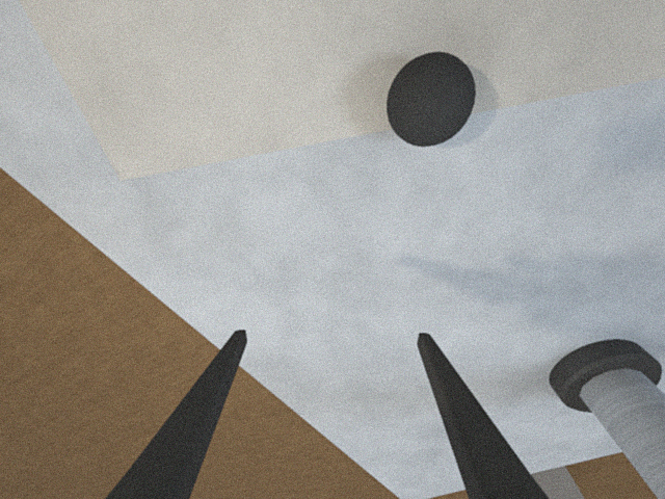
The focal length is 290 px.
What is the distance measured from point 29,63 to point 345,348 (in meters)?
0.301

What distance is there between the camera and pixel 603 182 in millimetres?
197

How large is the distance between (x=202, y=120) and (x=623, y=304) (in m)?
0.369

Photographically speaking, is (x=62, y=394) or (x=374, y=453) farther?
(x=62, y=394)

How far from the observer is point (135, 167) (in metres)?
0.193

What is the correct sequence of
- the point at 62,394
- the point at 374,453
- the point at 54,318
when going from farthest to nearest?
the point at 62,394, the point at 54,318, the point at 374,453

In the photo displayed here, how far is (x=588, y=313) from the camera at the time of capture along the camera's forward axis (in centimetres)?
25.7

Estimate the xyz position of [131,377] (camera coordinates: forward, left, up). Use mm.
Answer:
(1558, 1099, -701)

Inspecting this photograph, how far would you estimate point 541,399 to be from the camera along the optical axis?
0.322 m

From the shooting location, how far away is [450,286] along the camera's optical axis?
9.54 inches

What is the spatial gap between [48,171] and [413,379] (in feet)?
1.174

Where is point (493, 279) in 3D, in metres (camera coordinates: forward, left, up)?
(0.238, -0.134, -0.025)

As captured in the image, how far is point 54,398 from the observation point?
1.656 meters

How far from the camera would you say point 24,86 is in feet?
0.555

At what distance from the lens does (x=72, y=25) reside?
15.4cm

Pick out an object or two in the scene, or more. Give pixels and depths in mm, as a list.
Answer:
- ball (430, 99): 132 mm

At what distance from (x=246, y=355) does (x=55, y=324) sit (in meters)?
1.656
